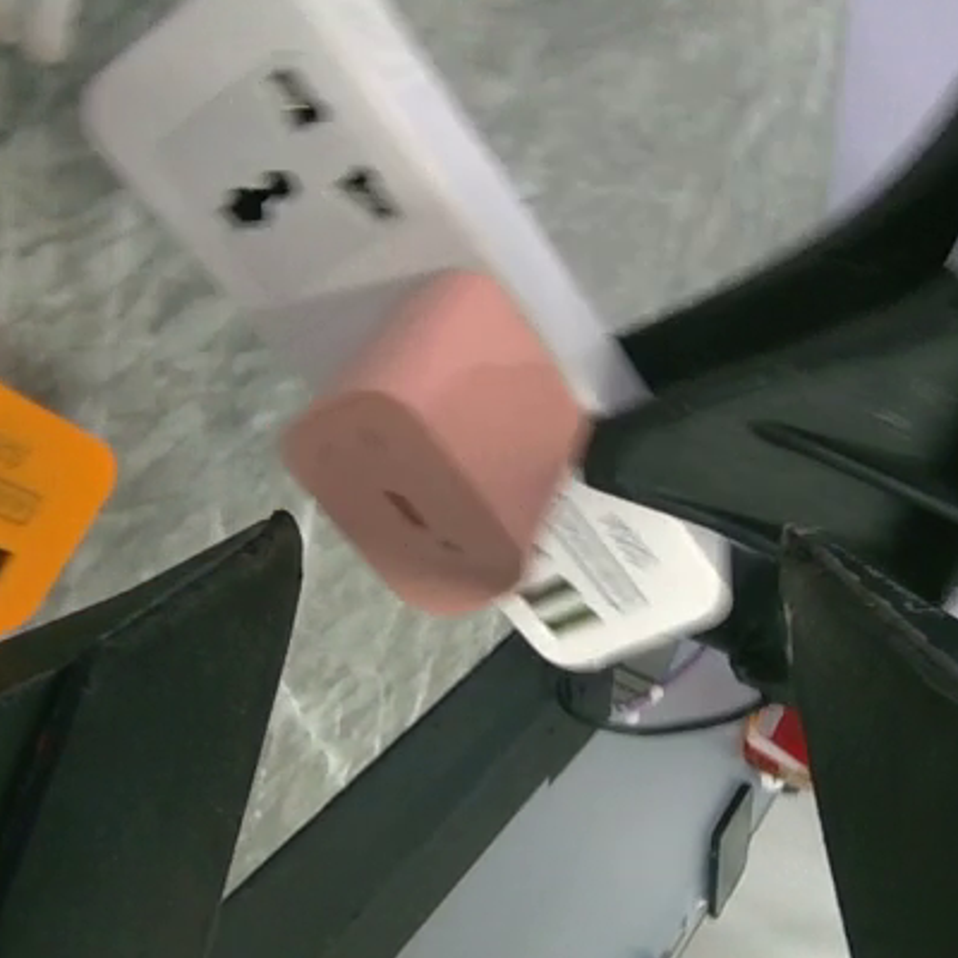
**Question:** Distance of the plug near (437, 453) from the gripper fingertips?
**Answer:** Something like 2.4 cm.

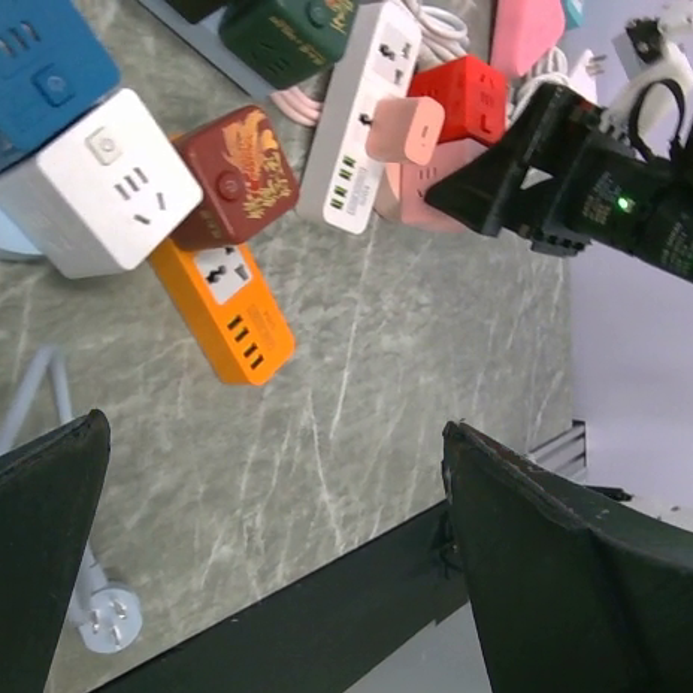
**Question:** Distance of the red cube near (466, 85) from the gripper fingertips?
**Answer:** Something like 38.0 cm.

